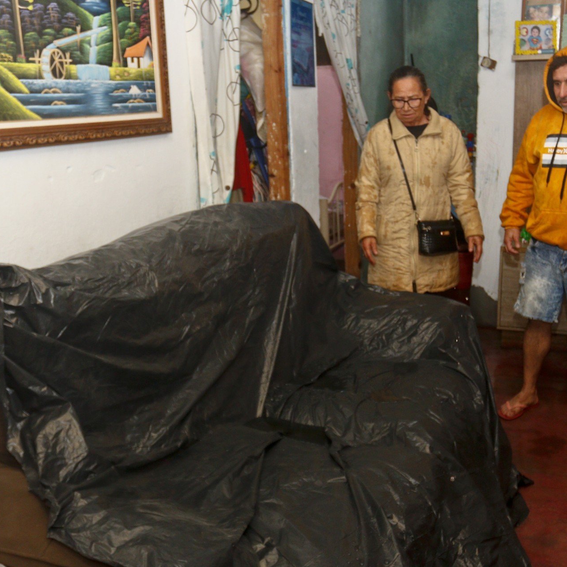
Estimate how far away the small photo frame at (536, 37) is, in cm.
386.5
